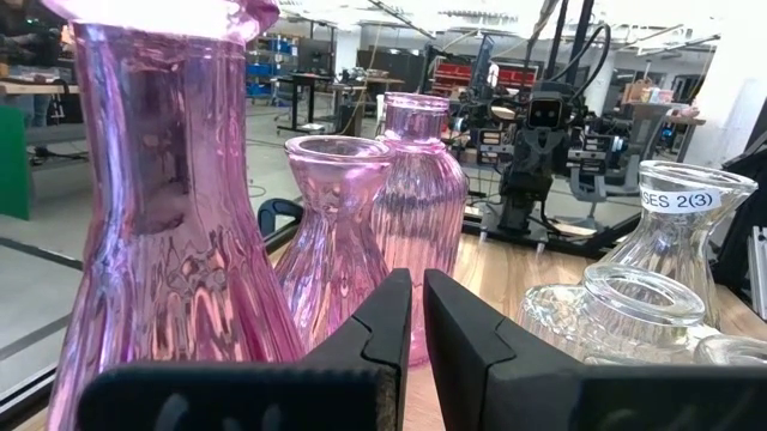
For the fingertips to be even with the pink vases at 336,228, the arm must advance 0.030 meters.
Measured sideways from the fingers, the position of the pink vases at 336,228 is 0.028 meters to the left.
